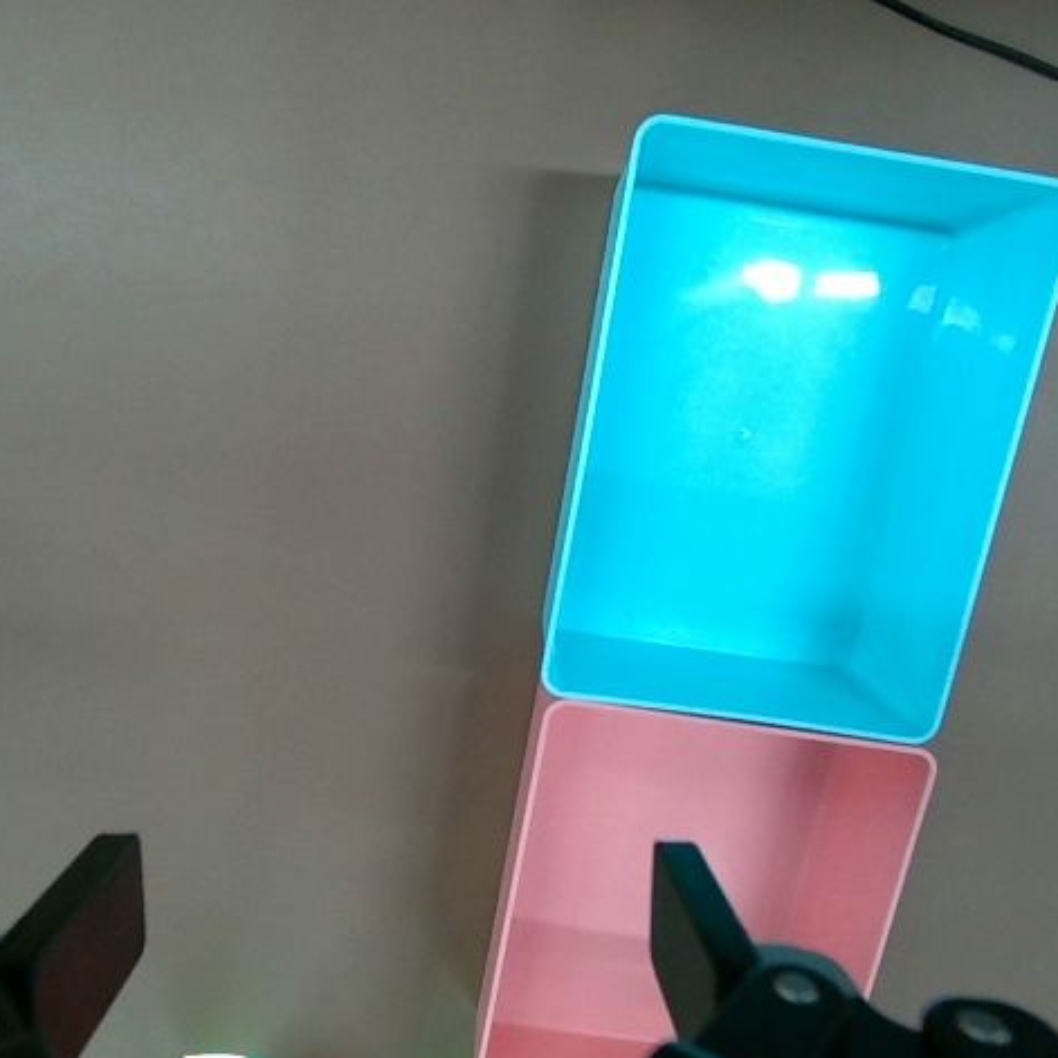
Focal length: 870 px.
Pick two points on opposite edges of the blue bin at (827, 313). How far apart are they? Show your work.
True size ≈ 32.2 cm
Opposite edges: (760, 720), (858, 147)
Size in pixels = √((858 - 760)² + (720 - 147)²) = 581 px
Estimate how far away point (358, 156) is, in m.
0.54
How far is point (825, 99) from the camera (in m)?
0.53
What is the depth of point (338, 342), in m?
0.56
